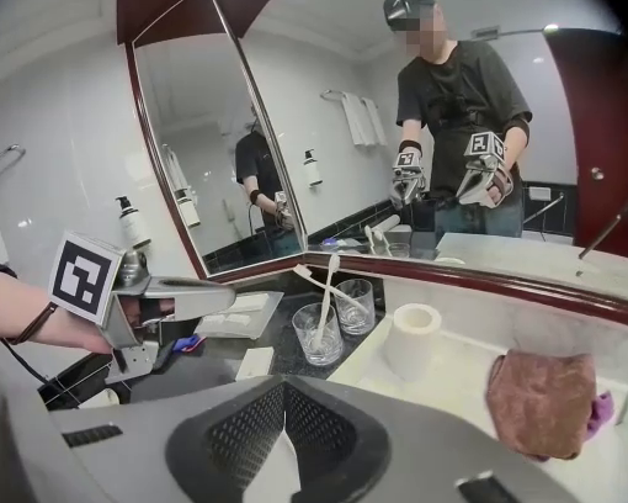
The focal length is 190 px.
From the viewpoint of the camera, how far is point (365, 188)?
126.1 cm

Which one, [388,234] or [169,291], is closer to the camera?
[169,291]

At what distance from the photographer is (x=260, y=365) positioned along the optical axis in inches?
12.34

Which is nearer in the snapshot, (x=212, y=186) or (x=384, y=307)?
(x=384, y=307)

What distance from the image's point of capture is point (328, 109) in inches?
40.00

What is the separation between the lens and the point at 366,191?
1.27m

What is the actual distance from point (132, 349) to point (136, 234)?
451 millimetres

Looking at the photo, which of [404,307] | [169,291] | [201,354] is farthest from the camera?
[201,354]

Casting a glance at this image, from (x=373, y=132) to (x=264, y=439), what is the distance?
61.41 inches

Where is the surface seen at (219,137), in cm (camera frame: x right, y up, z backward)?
(-88.2, 115.8, -158.6)

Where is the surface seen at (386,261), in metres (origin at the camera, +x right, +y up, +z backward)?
(0.137, -0.018, -0.349)

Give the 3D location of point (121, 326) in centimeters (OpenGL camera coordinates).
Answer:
(-16.7, -5.9, -10.2)

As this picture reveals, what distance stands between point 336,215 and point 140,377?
111.6cm

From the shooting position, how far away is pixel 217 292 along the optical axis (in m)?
0.18

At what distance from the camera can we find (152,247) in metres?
0.47

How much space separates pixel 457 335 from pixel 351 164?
1112 millimetres

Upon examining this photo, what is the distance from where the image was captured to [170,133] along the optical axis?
4.206 feet

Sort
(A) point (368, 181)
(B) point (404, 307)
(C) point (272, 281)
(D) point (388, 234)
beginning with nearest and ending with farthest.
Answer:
1. (B) point (404, 307)
2. (C) point (272, 281)
3. (D) point (388, 234)
4. (A) point (368, 181)

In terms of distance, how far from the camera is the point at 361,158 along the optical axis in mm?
1225

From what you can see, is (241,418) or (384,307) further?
(384,307)

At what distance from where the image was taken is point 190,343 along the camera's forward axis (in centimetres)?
41.3

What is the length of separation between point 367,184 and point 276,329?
1.18m

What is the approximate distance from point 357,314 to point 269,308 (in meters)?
0.24
